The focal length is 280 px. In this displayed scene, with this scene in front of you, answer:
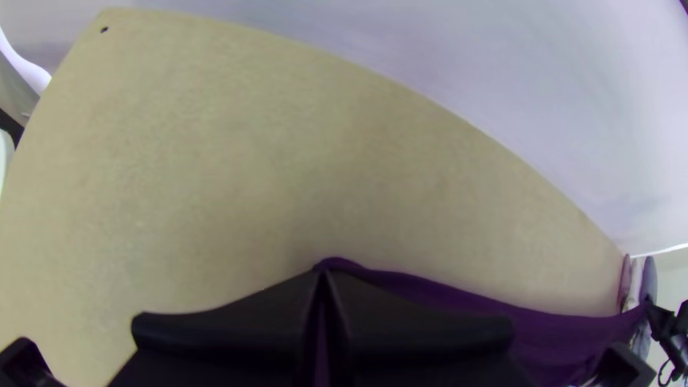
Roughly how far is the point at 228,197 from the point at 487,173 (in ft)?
0.634

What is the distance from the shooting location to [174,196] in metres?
0.124

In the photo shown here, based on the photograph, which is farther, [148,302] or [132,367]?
[148,302]

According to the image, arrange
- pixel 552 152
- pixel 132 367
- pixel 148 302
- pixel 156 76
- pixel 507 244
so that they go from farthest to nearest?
pixel 552 152, pixel 507 244, pixel 156 76, pixel 148 302, pixel 132 367

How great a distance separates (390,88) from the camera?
0.616 ft

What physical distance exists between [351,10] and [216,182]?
196mm

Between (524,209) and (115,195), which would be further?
(524,209)

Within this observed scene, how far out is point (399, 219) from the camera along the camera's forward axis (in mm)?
166

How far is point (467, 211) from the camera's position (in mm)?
188

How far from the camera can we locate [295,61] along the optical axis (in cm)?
16.6

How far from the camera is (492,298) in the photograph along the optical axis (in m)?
0.182

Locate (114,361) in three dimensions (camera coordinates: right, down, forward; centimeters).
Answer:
(-12.4, 9.2, 8.9)

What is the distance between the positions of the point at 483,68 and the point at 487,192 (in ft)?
0.443

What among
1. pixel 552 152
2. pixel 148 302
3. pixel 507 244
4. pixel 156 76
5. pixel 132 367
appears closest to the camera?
pixel 132 367

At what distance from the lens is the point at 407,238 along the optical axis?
0.165 metres

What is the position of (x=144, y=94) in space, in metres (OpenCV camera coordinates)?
(-0.120, -0.063, 0.127)

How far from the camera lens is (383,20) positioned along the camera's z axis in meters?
0.216

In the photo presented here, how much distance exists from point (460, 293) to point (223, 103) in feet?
0.630

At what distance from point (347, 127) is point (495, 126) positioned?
0.240 m

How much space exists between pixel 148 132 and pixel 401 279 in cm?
17.0

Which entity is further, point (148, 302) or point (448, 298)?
point (448, 298)

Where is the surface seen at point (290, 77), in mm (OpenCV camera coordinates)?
(-33, -74, 162)

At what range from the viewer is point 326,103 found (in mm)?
166
